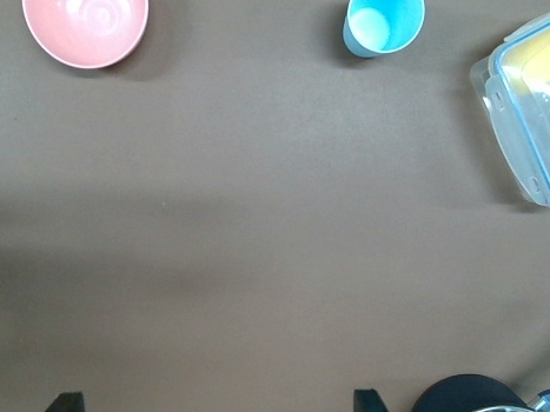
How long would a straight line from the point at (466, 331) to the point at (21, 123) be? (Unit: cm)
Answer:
62.5cm
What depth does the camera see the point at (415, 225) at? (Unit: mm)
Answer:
580mm
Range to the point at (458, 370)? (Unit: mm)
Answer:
609mm
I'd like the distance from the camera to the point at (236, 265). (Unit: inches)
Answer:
22.8in
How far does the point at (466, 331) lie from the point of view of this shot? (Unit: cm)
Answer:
60.1cm
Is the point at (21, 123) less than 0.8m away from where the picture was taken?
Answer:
yep
